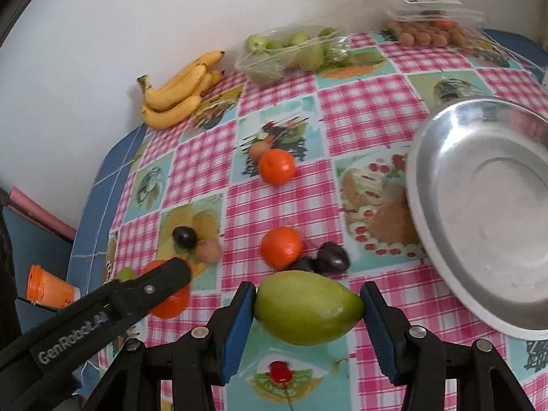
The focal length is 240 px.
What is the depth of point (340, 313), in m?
0.10
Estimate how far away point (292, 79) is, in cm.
32.4
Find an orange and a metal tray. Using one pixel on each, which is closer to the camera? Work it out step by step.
Orange: pixel (282, 243), depth: about 18.4 cm
Metal tray: pixel (505, 203), depth: about 16.0 cm
Depths: 16.0 < 18.4
Closer: metal tray
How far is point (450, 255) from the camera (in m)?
0.16
